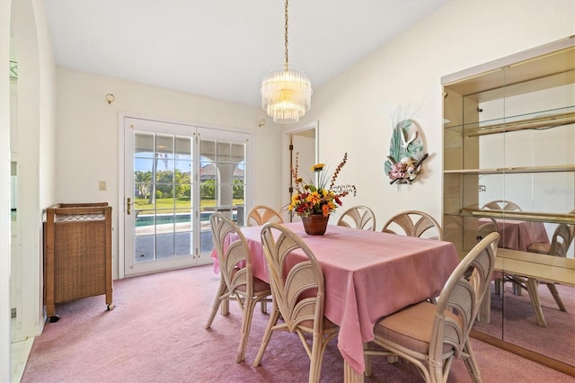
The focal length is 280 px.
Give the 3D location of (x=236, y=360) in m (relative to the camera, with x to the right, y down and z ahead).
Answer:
(-0.34, 1.12, 1.85)

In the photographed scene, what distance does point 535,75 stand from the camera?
208 centimetres

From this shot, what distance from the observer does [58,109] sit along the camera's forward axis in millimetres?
3127

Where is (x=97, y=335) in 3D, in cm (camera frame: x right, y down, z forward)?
(-148, 112, 217)

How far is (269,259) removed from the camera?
65.2 inches

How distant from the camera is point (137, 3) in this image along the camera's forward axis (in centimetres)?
239

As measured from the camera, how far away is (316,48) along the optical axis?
10.7 ft

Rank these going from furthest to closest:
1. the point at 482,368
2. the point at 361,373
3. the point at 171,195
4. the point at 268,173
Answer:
1. the point at 268,173
2. the point at 171,195
3. the point at 482,368
4. the point at 361,373

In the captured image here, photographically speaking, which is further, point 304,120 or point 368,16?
point 304,120

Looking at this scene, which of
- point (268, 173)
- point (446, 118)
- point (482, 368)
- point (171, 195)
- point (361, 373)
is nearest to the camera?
point (361, 373)

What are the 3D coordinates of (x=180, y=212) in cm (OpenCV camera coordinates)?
(-150, 30, 391)

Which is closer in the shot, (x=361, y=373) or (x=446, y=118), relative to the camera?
(x=361, y=373)

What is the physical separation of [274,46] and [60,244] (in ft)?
9.47

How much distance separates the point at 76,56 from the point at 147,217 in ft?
6.41

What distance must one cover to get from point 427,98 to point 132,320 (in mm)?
3511

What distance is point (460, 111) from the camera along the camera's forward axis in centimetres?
250

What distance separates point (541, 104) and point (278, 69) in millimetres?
2627

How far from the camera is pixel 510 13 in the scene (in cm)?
229

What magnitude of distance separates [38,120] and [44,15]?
3.21 ft

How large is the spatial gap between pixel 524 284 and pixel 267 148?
368 cm

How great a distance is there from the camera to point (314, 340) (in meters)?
1.44

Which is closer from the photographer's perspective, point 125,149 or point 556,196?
point 556,196

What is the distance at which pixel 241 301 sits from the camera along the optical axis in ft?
6.91
